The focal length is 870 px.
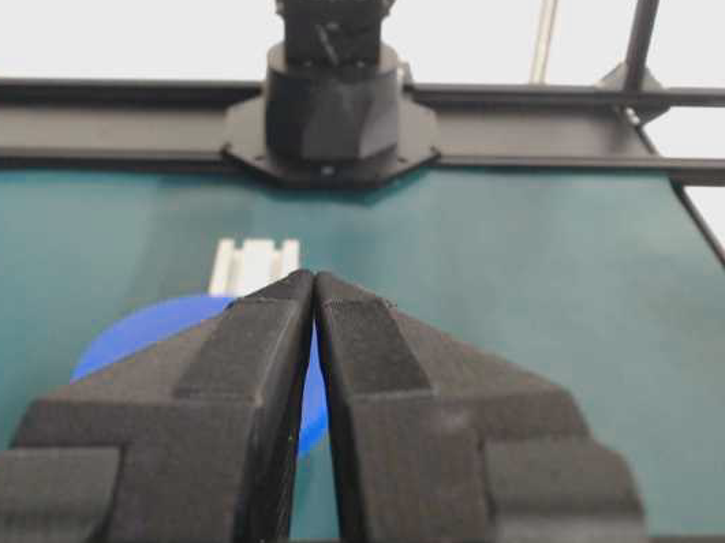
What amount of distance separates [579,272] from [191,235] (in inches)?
10.74

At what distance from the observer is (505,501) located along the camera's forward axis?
7.7cm

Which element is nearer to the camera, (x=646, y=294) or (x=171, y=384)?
(x=171, y=384)

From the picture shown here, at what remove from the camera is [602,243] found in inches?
24.64

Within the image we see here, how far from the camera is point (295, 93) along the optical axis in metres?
0.67

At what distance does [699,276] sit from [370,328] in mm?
523

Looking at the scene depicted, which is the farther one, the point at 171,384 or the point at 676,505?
the point at 676,505

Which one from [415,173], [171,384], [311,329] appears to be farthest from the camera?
[415,173]

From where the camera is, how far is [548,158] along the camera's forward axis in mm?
733

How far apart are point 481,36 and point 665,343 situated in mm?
746

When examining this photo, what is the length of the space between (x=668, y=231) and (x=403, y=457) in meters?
0.61

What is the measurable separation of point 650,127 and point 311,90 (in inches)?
15.36

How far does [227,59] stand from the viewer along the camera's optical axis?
115.0 centimetres

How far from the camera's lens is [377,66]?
0.68 meters

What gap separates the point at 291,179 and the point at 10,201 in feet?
0.71

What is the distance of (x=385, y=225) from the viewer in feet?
2.10

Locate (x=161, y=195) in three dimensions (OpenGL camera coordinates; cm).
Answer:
(-15.7, 5.9, -67.3)

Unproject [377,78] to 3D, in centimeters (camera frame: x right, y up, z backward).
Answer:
(1.2, 15.0, -67.3)

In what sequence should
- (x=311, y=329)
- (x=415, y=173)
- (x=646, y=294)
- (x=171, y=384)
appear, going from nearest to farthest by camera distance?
(x=171, y=384)
(x=311, y=329)
(x=646, y=294)
(x=415, y=173)

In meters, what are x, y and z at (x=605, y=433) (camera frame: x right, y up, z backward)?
(0.127, -0.085, -0.460)

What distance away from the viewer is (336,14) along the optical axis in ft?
2.10

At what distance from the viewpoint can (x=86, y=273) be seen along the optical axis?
1.895 feet

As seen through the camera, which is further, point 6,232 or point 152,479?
point 6,232
